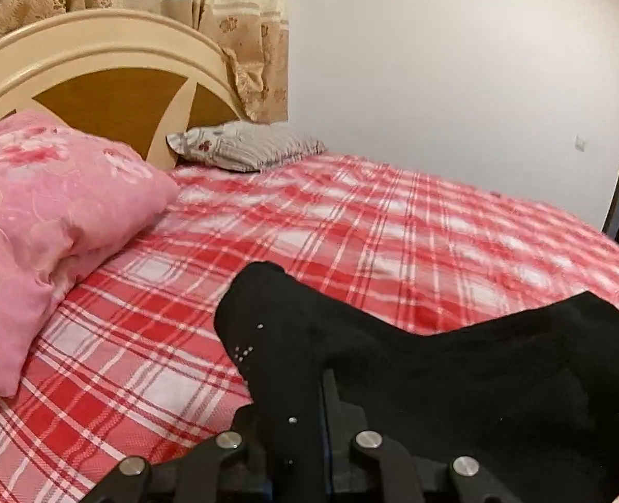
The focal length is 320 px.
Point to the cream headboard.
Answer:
(50, 64)

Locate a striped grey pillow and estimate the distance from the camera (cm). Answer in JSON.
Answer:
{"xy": [246, 149], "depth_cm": 90.2}

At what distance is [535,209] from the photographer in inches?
40.14

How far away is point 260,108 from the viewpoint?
1.299m

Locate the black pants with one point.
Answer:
(489, 385)

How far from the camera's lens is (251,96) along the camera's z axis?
1197mm

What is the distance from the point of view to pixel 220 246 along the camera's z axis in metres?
0.461

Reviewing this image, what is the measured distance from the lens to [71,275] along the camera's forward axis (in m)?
0.324

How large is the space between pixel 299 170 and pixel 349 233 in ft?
1.428

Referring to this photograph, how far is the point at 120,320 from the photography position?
306 millimetres

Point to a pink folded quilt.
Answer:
(9, 235)

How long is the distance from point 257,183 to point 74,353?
1.927 ft

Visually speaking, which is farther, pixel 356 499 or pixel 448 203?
pixel 448 203

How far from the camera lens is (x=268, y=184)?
0.759m

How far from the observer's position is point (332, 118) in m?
1.696

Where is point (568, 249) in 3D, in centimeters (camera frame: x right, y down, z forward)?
(75.0, -4.1, 69.5)

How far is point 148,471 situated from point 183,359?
23.1cm

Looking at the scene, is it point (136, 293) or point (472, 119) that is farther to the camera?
point (472, 119)

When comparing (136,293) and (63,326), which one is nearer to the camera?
(63,326)

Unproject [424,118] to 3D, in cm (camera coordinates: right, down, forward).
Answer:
(65.1, -77.7, 162.4)

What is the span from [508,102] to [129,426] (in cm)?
214.2
